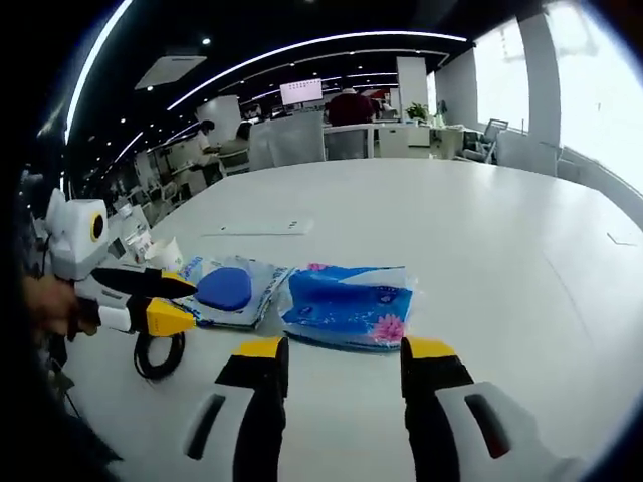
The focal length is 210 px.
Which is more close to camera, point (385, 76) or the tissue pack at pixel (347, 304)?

The tissue pack at pixel (347, 304), by the look of it.

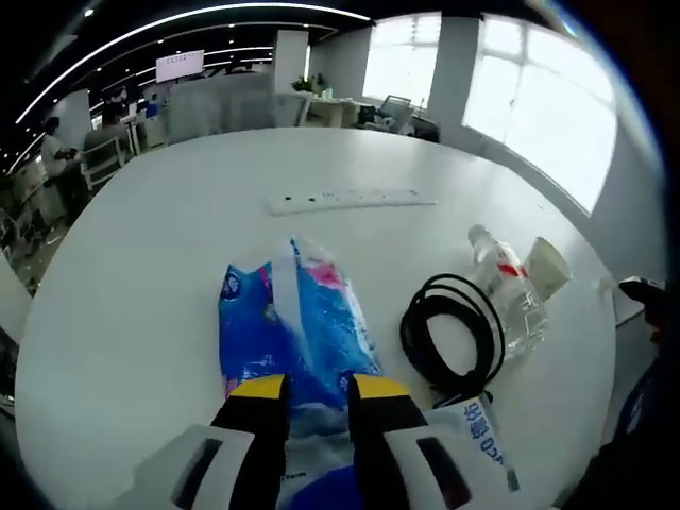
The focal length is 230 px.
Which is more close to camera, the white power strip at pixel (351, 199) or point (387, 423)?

Point (387, 423), by the look of it.

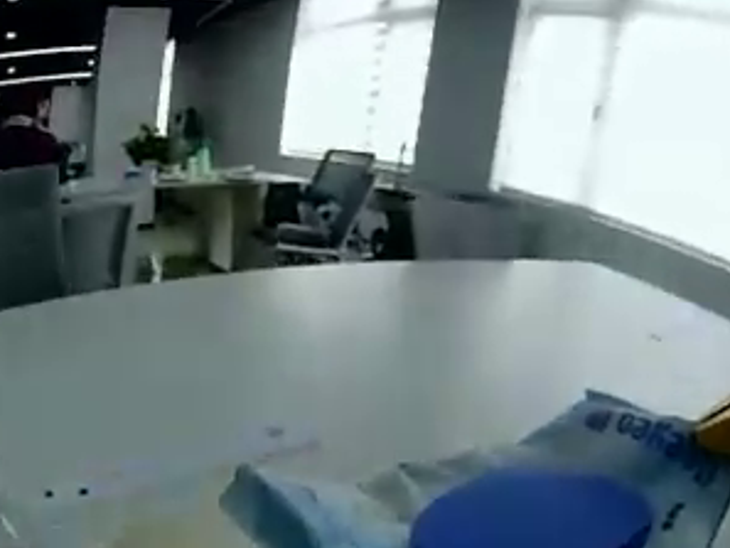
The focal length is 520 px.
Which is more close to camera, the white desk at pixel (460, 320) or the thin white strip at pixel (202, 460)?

The thin white strip, by the look of it.

